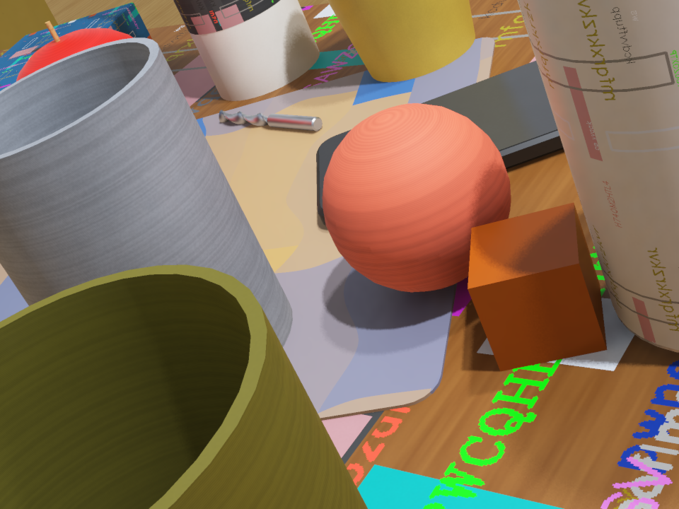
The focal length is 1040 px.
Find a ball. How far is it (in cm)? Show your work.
Location: (413, 195)
Endpoints: (360, 272), (467, 118)
Span in the image = sqrt((467 - 360)^2 + (272 - 118)^2) = 188 px
True span ≈ 5.7 cm
Depth = focal length * true span / span in the image = 1040 * 5.7 / 188 = 31.5 cm
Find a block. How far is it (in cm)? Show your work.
Location: (536, 288)
Endpoints: (516, 217), (552, 360)
Span in the image = sqrt((552 - 516)^2 + (360 - 217)^2) = 147 px
True span ≈ 4.2 cm
Depth = focal length * true span / span in the image = 1040 * 4.2 / 147 = 29.7 cm
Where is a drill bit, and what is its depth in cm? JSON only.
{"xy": [274, 120], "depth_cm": 49.6}
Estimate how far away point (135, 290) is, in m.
0.214
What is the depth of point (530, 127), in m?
0.386
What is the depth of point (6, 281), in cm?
47.5
